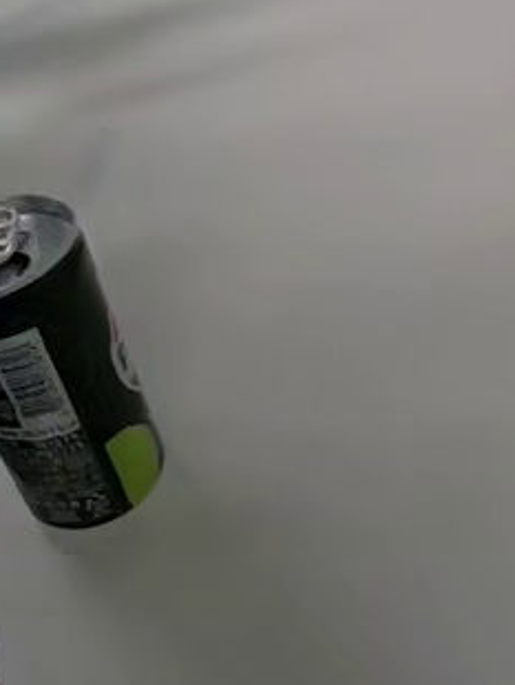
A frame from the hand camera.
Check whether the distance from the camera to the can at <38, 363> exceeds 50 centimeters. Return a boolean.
False
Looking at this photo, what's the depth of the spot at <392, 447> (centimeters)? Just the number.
30.1
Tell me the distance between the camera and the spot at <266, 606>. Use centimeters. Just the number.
26.4
